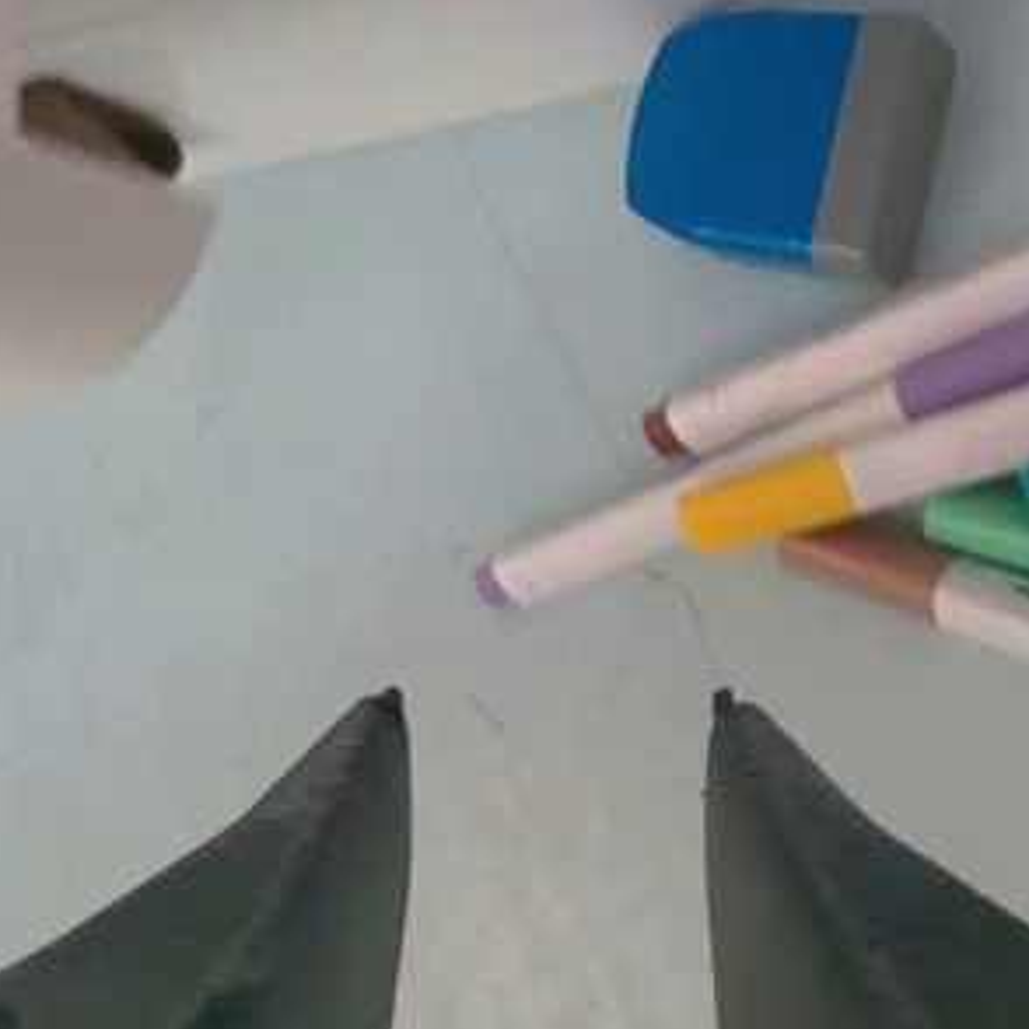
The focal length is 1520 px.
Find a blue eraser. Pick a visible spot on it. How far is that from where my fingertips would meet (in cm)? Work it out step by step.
Where the fingertips would meet: pixel (556, 725), depth ≈ 14.9 cm
Blue eraser: pixel (792, 113), depth ≈ 25.7 cm
Ahead = object depth - fingertip depth = 25.7 - 14.9 = 10.8 cm
Right of the fingertips ≈ 3.9 cm
Down from the fingertips ≈ -9.2 cm
Straight-line distance = √(ahead² + right² + down²) = √(10.8² + 3.9² + (-9.2)²) = 14.7 cm
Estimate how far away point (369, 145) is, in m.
0.33
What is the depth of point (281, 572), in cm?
33.6
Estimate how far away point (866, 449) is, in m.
0.25
